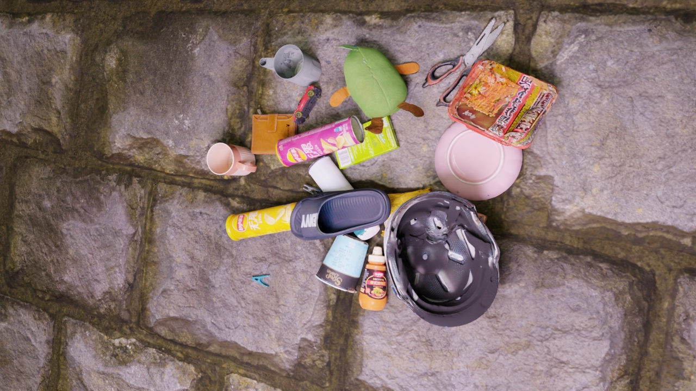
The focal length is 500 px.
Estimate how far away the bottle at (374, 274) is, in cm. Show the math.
Opposite edges: (374, 246), (374, 310)
True span across the line of sight ≈ 15.3 cm
Span in the image = 310 − 246 = 64 px
Distance from the camera = focal length × true span ÷ span in the image = 500 × 15.3 ÷ 64 = 119.5 cm
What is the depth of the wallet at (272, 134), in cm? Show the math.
Opposite edges: (252, 133), (296, 133)
True span across the line of sight ≈ 11.7 cm
Span in the image = 296 − 252 = 44 px
Distance from the camera = focal length × true span ÷ span in the image = 500 × 11.7 ÷ 44 = 133.0 cm
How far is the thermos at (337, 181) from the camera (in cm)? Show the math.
Opposite edges: (315, 160), (373, 236)
True span across the line of sight ≈ 23.1 cm
Span in the image = √((373 − 315)² + (236 − 160)²) = 96 px
Distance from the camera = focal length × true span ÷ span in the image = 500 × 23.1 ÷ 96 = 120.3 cm
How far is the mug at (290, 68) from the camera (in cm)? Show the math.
Opposite edges: (259, 61), (321, 74)
True span across the line of sight ≈ 15.8 cm
Span in the image = √((321 − 259)² + (74 − 61)²) = 63 px
Distance from the camera = focal length × true span ÷ span in the image = 500 × 15.8 ÷ 63 = 125.4 cm
